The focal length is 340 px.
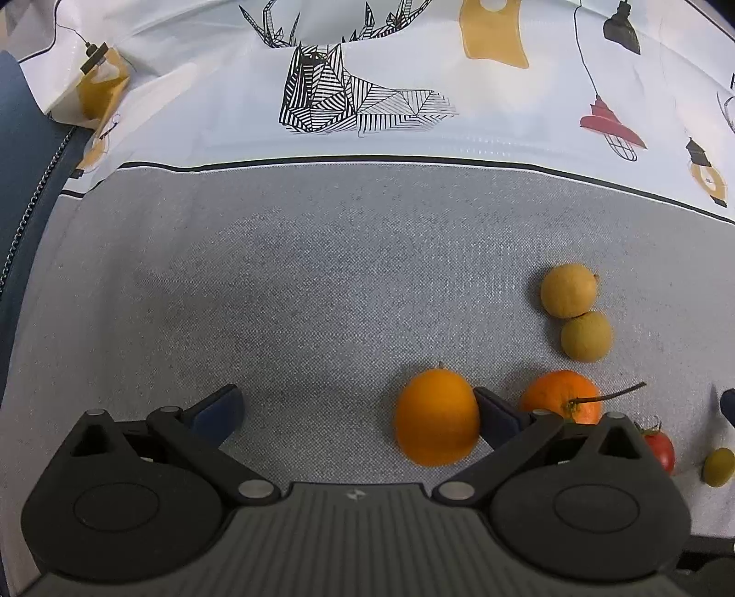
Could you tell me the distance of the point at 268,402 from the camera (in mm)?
149

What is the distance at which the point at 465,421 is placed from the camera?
124 millimetres

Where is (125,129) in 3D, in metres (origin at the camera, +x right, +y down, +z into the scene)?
(-0.207, -0.157, 0.219)

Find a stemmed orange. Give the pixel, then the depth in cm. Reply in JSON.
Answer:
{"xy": [562, 397], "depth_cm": 12.2}

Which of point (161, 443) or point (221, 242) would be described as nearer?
point (161, 443)

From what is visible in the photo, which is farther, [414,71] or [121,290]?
[414,71]

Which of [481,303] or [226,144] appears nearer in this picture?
[481,303]

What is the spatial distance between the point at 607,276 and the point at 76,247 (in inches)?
13.46

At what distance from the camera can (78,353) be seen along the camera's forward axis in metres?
0.152

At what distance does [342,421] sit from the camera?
145 mm

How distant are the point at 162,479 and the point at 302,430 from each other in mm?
92

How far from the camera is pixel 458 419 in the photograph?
0.405 feet

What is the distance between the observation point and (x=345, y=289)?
0.167m

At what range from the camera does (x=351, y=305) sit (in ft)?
0.538

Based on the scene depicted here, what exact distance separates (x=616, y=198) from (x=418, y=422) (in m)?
0.206

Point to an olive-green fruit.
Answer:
[718, 467]

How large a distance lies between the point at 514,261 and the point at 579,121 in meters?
0.163

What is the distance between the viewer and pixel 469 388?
0.135 m

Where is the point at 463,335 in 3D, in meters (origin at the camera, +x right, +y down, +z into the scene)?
(0.050, 0.013, 0.156)
